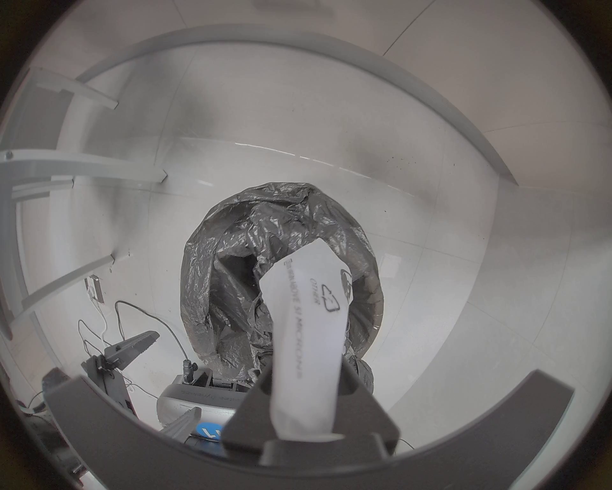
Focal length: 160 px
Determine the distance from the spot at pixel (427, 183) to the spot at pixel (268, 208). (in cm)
Roughly 51.7 cm in a straight line.
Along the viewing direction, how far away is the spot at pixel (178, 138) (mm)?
Its depth is about 297 mm.
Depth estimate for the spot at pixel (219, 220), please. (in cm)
About 12.6 cm.
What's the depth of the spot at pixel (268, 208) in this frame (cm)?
Looks like 12.5 cm.
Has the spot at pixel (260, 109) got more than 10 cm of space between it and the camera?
Yes
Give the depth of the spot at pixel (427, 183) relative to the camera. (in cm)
I'd say 41.3 cm.
